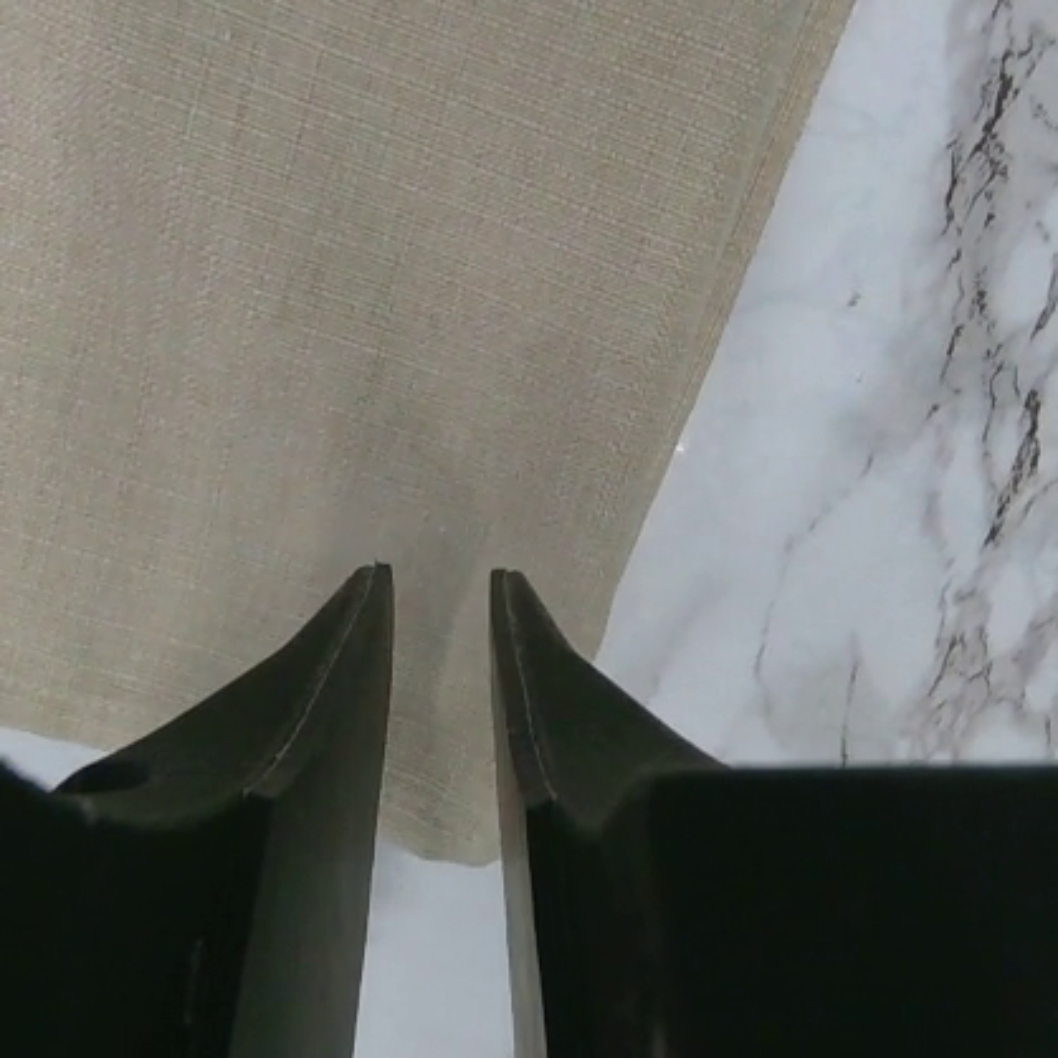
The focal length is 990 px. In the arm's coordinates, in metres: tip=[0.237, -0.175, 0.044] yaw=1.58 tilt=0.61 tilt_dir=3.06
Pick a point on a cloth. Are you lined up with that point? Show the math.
Cloth: pixel (180, 234)
Spot straight below the gripper: (437, 529)
Error right in the image ≈ -0.040 m
Error up in the image ≈ 0.051 m
Image right, in the arm's axes = (cos(yaw), sin(yaw)) = (cos(1.58), sin(1.58)) = (-0.009, 1.000)
Image up, in the arm's axes = (-sin(yaw), cos(yaw)) = (-1.000, -0.009)
Move = error right · image right + error up · image up = -0.040 · (-0.009, 1.000) + 0.051 · (-1.000, -0.009) = (-0.051, -0.040) m
Goal = tip + move = (0.237, -0.175) + (-0.051, -0.040) = (0.186, -0.215) m
Distance to move = √((-0.051)² + (-0.040)²) = 0.065 m
Lined up (within 0.02 m)? 0.065 ≥ 0.02, so no
